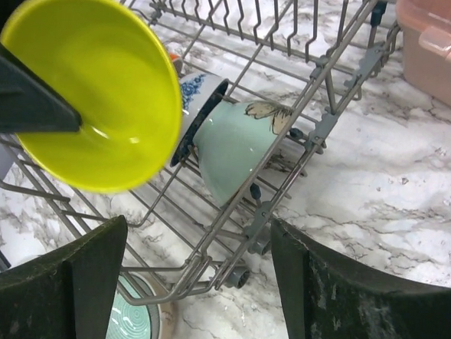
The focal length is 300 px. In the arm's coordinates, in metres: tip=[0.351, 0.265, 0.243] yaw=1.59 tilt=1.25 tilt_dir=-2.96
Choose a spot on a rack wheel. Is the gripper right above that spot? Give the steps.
Rack wheel: pixel (237, 279)
Going straight down, the gripper lands at: (288, 263)
Gap right in the picture ≈ -0.050 m
Gap up in the picture ≈ -0.018 m
Picture right, in the arm's axes = (cos(yaw), sin(yaw)) = (cos(1.59), sin(1.59)) = (-0.019, 1.000)
Picture up, in the arm's axes = (-sin(yaw), cos(yaw)) = (-1.000, -0.019)
Move = gap right * picture right + gap up * picture up = -0.050 * (-0.019, 1.000) + (-0.018) * (-1.000, -0.019) = (0.019, -0.050) m
Goal = tip + move = (0.351, 0.265) + (0.019, -0.050) = (0.370, 0.215) m
Length of the move = sqrt(0.019^2 + (-0.050)^2) = 0.053 m
Lined up (within 0.02 m)? 0.053 >= 0.02, so no
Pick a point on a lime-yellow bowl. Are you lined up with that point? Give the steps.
Lime-yellow bowl: pixel (91, 49)
Going straight down, the gripper lands at: (288, 263)
Gap right in the picture ≈ -0.060 m
Gap up in the picture ≈ 0.111 m
Picture right, in the arm's axes = (cos(yaw), sin(yaw)) = (cos(1.59), sin(1.59)) = (-0.019, 1.000)
Picture up, in the arm's axes = (-sin(yaw), cos(yaw)) = (-1.000, -0.019)
Move = gap right * picture right + gap up * picture up = -0.060 * (-0.019, 1.000) + 0.111 * (-1.000, -0.019) = (-0.110, -0.062) m
Goal = tip + move = (0.351, 0.265) + (-0.110, -0.062) = (0.241, 0.203) m
Length of the move = sqrt((-0.110)^2 + (-0.062)^2) = 0.126 m
Lined up (within 0.02 m)? 0.126 >= 0.02, so no
